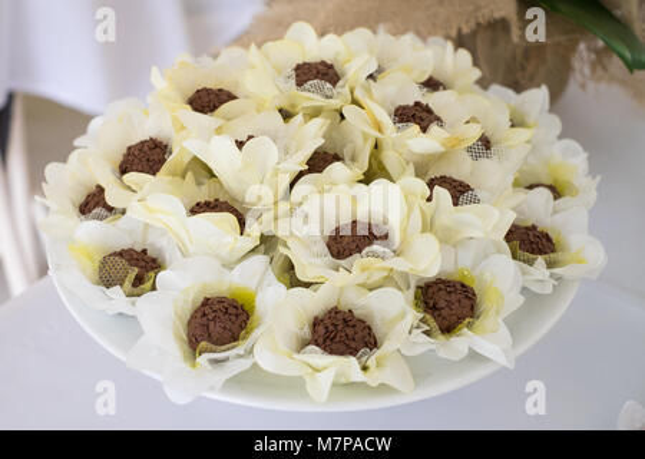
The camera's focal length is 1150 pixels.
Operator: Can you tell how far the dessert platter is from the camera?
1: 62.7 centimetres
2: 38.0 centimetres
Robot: 1
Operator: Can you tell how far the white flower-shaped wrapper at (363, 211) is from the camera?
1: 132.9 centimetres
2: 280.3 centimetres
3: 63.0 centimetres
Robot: 3
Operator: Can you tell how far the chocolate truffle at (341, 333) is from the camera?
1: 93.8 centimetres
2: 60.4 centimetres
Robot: 2
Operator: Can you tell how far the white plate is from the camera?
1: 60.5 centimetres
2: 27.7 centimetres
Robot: 1
